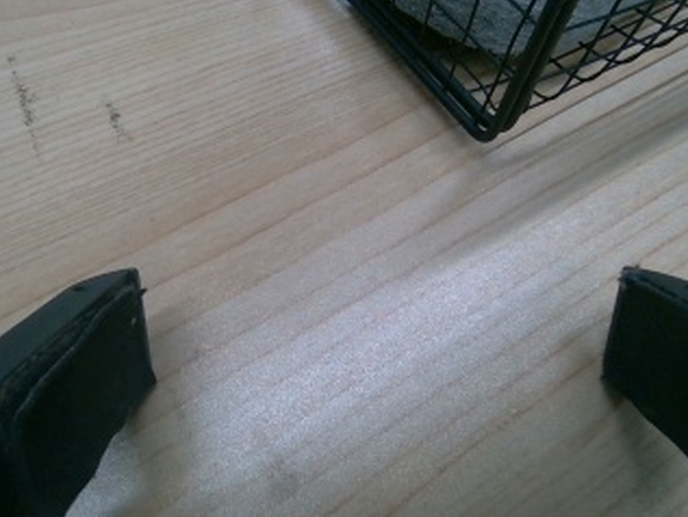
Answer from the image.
the point at 116,350 distance from lens: 7.2 centimetres
distance from camera to the point at 146,422: 9.1 centimetres
depth at the point at 348,272: 10.6 centimetres
